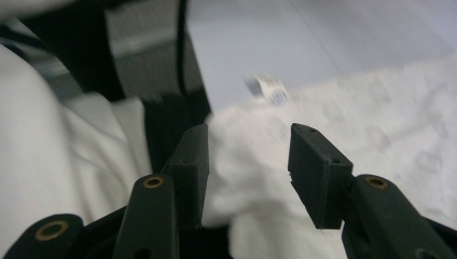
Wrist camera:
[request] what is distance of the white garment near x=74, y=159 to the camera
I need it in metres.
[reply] 0.194 m
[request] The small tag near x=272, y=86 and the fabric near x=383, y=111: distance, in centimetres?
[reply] 8.3 cm
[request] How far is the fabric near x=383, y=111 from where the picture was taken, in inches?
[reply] 6.7 in
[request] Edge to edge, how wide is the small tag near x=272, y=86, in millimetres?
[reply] 18 mm
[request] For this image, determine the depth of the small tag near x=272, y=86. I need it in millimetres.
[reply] 189 mm
